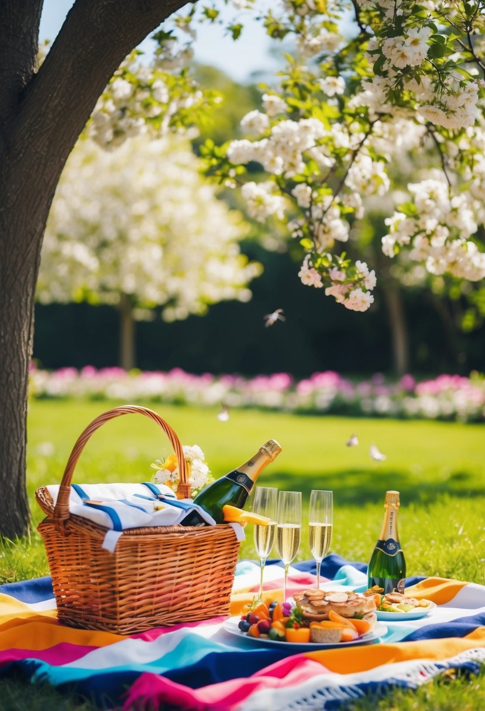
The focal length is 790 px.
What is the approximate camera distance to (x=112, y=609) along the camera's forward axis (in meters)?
2.66

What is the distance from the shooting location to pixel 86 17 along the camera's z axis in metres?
3.53

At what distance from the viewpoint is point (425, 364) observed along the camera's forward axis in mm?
19562

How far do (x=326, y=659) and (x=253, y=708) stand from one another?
13.8 inches

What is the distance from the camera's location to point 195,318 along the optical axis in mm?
20906

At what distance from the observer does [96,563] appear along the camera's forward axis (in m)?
2.63

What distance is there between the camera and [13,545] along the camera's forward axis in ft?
12.9

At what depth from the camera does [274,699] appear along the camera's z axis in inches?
84.7

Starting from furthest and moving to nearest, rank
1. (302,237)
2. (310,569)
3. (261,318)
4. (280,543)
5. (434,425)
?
(261,318) → (434,425) → (302,237) → (310,569) → (280,543)

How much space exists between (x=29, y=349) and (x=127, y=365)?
13384 millimetres

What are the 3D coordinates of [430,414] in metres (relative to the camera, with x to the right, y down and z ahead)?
(3.31, 1.04, 13.91)

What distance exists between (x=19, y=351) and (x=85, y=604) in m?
1.63

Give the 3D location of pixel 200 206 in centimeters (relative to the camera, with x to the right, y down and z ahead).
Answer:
(-88, -312, 1652)

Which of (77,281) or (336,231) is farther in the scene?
(77,281)

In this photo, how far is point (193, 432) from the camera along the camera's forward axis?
1218cm

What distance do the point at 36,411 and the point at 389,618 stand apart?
488 inches

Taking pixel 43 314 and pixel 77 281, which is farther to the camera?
pixel 43 314

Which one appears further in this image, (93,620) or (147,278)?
(147,278)

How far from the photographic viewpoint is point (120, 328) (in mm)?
21484

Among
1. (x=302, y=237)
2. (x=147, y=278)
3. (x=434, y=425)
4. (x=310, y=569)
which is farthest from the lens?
(x=147, y=278)

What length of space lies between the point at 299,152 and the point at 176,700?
316 centimetres

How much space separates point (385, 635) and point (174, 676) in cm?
74

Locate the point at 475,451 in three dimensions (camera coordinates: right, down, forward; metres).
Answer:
(3.01, 1.24, 10.19)
